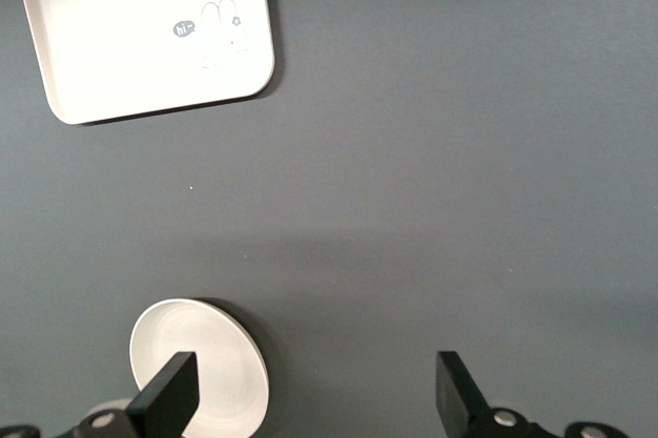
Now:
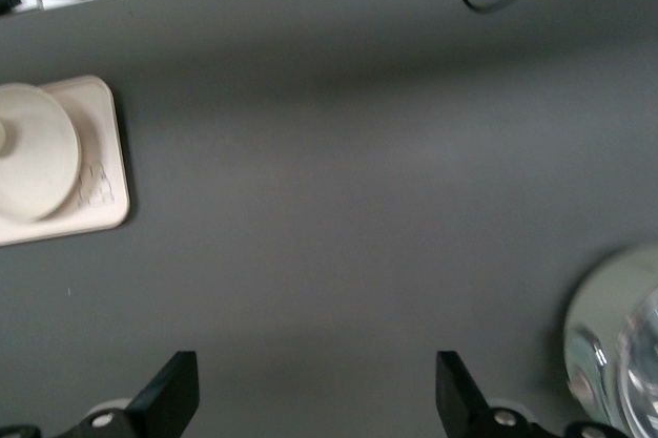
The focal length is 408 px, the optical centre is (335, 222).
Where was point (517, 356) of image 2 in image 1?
out of view
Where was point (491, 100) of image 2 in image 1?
out of view
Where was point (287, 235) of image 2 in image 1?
[530, 120]
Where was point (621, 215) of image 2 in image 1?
out of view
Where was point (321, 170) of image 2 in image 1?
[615, 2]
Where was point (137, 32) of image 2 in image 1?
out of view
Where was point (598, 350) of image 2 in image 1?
out of view
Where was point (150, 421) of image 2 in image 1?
on the gripper
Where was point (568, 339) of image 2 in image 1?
out of view
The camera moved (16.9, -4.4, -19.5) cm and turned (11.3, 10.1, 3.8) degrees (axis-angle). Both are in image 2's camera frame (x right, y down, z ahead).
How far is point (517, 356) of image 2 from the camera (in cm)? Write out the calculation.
Same point in image 1: out of view, so can't triangulate
Estimated depth ≈ 54.8 cm
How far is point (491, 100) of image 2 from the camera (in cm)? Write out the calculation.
Same point in image 1: out of view, so can't triangulate
Estimated depth ≈ 54.0 cm
